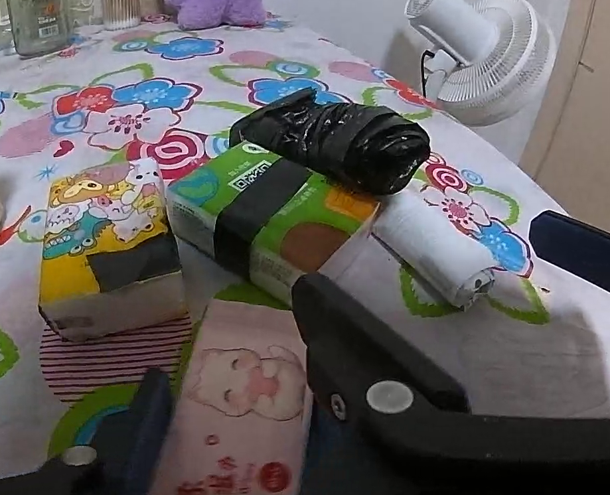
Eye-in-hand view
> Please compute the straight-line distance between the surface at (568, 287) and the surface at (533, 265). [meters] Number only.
0.024
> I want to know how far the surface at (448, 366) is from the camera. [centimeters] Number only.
14.1
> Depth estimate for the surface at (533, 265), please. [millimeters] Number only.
191
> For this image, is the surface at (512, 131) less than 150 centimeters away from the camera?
Yep
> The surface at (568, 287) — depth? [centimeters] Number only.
18.3
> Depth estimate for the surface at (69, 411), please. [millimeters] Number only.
107
